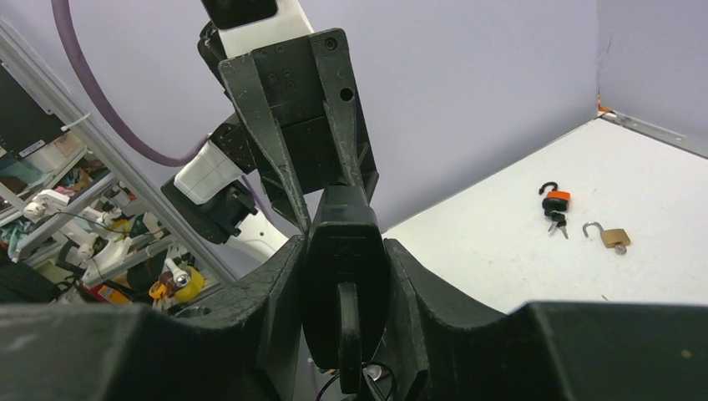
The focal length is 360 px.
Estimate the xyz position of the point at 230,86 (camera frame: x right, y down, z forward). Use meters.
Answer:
(-0.070, -0.066, 0.210)

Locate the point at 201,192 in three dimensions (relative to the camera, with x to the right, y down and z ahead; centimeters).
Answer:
(-20.9, -1.0, 50.6)

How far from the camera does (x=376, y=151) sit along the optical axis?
2.721ft

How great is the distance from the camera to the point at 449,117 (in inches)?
32.80

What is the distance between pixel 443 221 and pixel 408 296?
78.9 cm

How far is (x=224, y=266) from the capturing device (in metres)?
0.856

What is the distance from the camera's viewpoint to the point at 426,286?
3.61 inches

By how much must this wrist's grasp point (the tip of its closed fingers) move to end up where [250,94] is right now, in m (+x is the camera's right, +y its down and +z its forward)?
(-0.056, -0.080, 0.062)

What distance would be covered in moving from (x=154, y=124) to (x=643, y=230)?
2.962 feet

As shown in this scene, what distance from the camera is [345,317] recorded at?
106 millimetres

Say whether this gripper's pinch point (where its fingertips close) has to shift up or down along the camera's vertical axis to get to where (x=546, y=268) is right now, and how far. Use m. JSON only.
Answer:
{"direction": "down", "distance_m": 0.106}

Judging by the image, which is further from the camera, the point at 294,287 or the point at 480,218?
the point at 480,218

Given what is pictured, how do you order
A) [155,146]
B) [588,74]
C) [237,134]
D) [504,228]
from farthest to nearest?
1. [588,74]
2. [504,228]
3. [155,146]
4. [237,134]

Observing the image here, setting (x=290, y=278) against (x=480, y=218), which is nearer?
(x=290, y=278)

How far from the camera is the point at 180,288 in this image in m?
0.978

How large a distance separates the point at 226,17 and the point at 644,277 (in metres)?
0.692

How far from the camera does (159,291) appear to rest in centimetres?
101.7

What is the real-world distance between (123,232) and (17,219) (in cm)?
141.9

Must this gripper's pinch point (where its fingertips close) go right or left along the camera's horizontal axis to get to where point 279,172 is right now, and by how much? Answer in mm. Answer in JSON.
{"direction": "left", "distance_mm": 37}

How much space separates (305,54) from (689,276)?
2.192 feet

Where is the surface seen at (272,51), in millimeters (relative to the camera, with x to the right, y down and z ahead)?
(-48, -90, 219)

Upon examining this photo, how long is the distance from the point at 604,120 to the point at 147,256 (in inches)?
57.91

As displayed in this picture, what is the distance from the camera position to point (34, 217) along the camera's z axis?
1.110m

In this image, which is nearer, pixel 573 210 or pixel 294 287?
pixel 294 287

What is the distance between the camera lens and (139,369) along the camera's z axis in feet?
0.123

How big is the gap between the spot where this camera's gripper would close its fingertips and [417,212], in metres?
0.807

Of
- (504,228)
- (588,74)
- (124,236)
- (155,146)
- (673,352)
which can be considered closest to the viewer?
(673,352)
